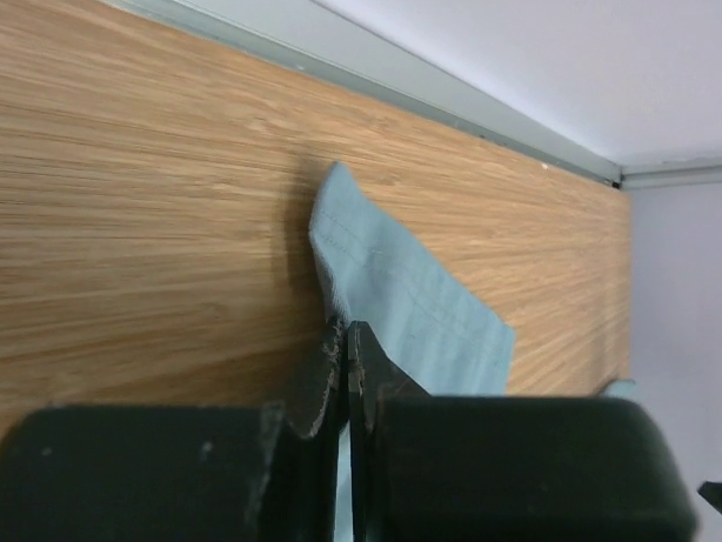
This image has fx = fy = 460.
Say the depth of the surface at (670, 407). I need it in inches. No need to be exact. It's roughly 24 inches from the lens.
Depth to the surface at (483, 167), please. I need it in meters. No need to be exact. I'd say 0.25 meters.
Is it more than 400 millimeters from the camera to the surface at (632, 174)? yes
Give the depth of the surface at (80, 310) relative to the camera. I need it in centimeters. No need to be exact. Looks like 10 centimeters.
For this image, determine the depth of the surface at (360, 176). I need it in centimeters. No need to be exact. That's 17 centimeters.
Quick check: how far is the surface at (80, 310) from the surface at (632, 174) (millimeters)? Looks like 672 millimeters.
